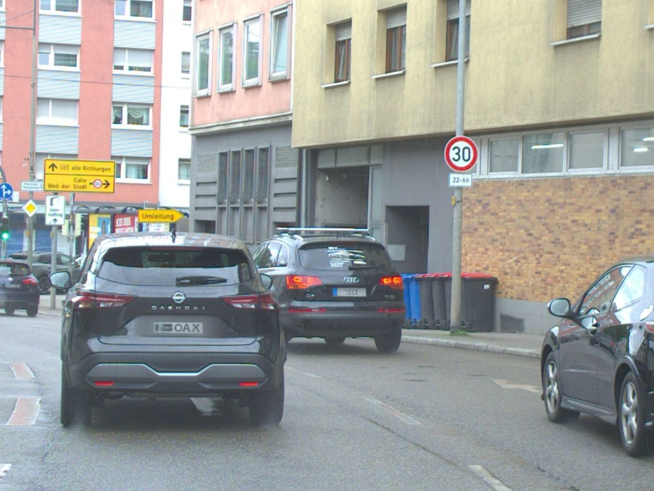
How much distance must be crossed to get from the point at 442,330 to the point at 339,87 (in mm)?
12276

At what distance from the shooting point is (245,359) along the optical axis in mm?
14695

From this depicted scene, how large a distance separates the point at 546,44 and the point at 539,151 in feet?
7.19

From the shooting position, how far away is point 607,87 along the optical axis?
3082cm

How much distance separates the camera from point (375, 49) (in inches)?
1621

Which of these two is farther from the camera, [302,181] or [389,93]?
[302,181]

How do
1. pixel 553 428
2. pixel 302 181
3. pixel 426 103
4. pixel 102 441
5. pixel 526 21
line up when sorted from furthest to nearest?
pixel 302 181 > pixel 426 103 > pixel 526 21 > pixel 553 428 > pixel 102 441

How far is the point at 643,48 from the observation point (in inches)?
1168

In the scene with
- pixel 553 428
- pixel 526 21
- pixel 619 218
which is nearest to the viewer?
pixel 553 428

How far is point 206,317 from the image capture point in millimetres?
14747

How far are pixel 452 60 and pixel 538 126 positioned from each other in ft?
11.2

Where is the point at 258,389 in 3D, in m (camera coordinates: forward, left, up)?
(14.47, 0.52, -1.08)

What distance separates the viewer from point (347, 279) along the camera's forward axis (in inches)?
1046

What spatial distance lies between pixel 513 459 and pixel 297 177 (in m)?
34.7

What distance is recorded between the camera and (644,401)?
12.8 metres

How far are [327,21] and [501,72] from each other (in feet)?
33.8

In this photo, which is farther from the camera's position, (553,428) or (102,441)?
(553,428)

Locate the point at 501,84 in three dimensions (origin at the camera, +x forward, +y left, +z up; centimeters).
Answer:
(3474, -317, 290)

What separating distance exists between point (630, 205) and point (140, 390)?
1757 cm

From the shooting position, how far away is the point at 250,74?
5110 cm

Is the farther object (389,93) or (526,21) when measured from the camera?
(389,93)

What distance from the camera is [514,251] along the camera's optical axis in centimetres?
3514

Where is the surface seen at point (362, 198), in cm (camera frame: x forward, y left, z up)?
(4588, -85, 111)
